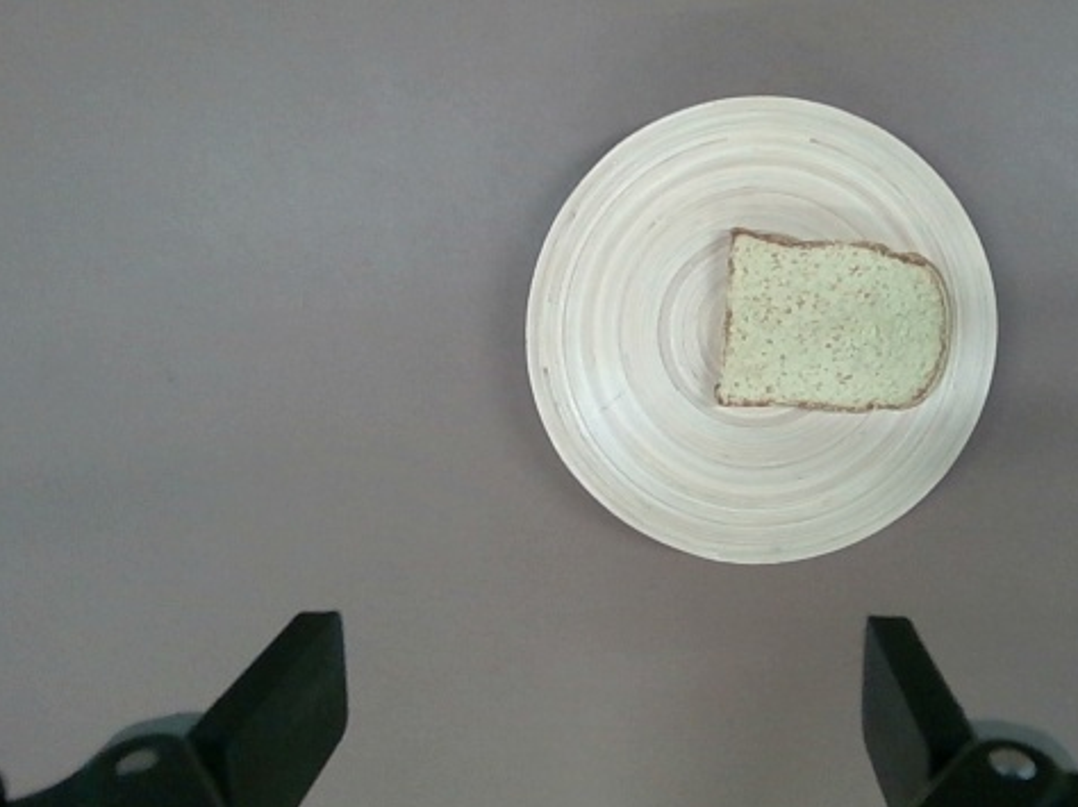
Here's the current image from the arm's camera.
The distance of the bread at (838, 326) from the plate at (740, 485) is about 12.6 centimetres.
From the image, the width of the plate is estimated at 30.1 centimetres.
